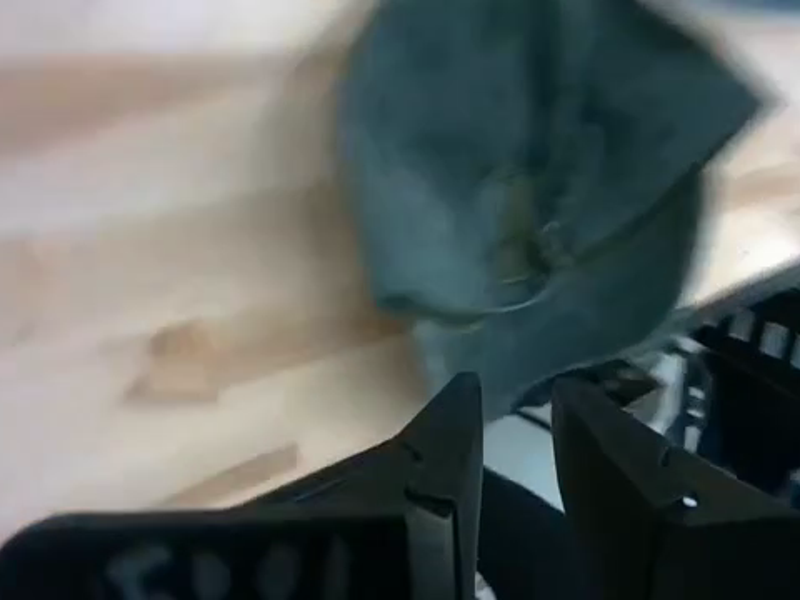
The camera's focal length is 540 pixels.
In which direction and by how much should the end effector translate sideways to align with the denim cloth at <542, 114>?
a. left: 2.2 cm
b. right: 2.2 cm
b
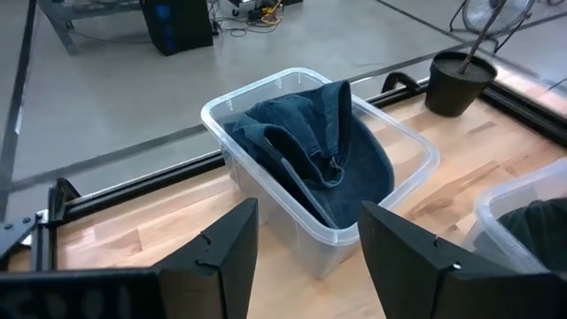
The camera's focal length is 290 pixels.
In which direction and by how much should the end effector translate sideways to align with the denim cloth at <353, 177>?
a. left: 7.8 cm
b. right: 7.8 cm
b
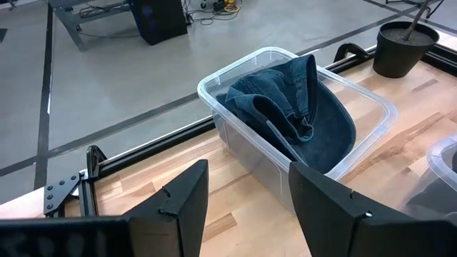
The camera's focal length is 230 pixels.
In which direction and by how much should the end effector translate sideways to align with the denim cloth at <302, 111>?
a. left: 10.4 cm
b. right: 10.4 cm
b
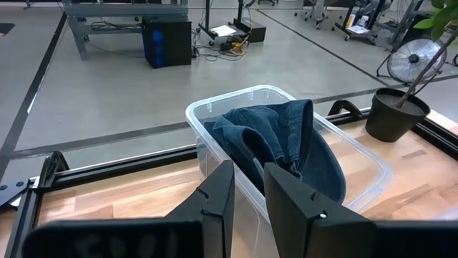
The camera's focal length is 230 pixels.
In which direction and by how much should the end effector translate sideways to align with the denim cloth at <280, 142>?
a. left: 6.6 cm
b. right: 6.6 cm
b
